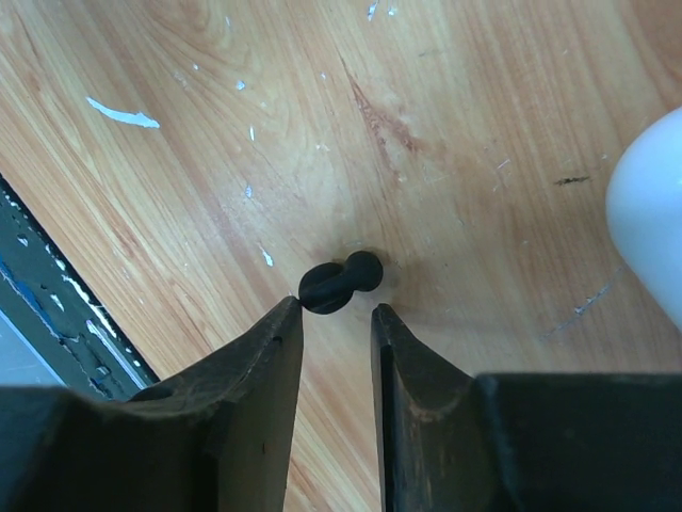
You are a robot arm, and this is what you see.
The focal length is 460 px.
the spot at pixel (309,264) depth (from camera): 15.7cm
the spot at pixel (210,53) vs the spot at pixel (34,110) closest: the spot at pixel (210,53)
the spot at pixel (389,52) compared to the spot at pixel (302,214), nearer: the spot at pixel (389,52)
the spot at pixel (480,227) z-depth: 11.9cm
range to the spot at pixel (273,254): 16.4cm
